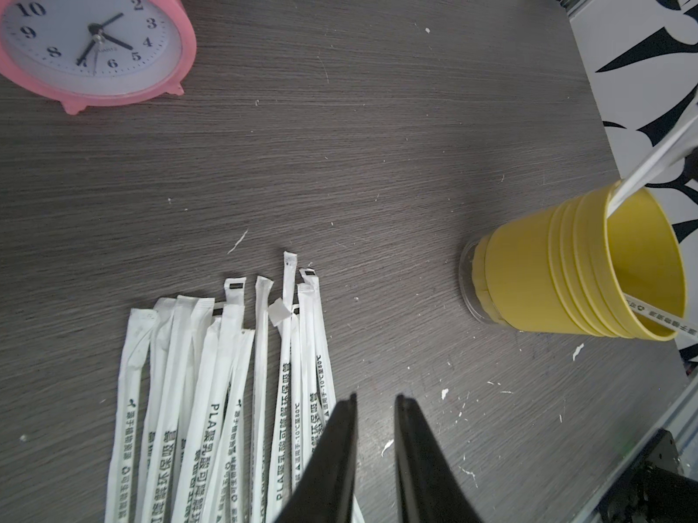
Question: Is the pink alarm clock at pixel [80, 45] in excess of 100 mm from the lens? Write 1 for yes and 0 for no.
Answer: 1

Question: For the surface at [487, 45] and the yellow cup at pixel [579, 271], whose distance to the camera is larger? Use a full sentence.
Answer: Depth comparison of the surface at [487, 45] and the yellow cup at pixel [579, 271]: the farther is the surface at [487, 45].

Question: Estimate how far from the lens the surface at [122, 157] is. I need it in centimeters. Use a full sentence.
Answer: In this image, the depth of the surface at [122, 157] is roughly 22.4 cm.

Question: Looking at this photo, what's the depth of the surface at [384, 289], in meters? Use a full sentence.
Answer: From the lens, the surface at [384, 289] is about 0.288 m away.

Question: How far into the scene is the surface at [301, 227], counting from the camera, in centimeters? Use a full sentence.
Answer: In this image, the depth of the surface at [301, 227] is roughly 26.6 cm.

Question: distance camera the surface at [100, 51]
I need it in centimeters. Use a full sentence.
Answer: Along the camera's viewing axis, the surface at [100, 51] is 19.1 cm out.

